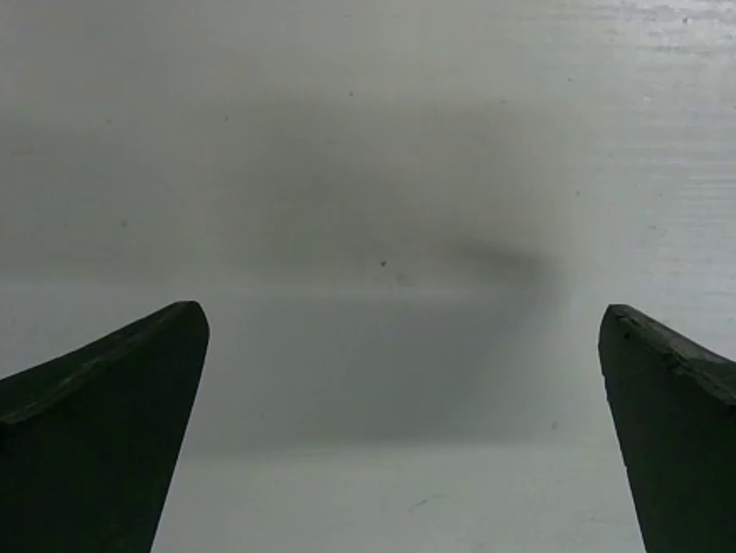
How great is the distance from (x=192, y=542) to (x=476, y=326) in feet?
0.39

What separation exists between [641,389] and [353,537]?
124 mm

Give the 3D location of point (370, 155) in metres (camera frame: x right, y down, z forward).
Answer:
(0.001, -0.030, 0.163)

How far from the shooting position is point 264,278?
0.589 ft

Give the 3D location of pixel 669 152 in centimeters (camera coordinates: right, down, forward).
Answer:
(7.4, -3.0, 15.3)

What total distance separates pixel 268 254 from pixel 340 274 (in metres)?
0.02

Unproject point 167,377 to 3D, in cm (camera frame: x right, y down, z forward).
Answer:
(-4.0, 2.0, 13.5)

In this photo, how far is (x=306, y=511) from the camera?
0.21 m

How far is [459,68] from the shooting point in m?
0.15

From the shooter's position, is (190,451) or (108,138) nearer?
(108,138)

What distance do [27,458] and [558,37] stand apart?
5.16 inches

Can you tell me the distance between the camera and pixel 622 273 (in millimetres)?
167

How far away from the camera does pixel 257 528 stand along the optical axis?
0.21 metres

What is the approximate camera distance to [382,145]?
0.529 feet

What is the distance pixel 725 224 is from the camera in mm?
159

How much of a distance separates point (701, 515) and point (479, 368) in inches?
3.61

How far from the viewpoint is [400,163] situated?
0.16m

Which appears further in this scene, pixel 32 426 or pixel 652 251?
pixel 652 251

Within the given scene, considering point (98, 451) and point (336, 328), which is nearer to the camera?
point (98, 451)

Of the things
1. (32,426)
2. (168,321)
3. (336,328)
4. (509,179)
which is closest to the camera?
(32,426)

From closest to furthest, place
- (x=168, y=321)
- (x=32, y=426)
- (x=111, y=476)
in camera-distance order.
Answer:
1. (x=32, y=426)
2. (x=111, y=476)
3. (x=168, y=321)

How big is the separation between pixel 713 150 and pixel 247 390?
14.1cm

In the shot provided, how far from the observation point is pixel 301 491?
207 millimetres
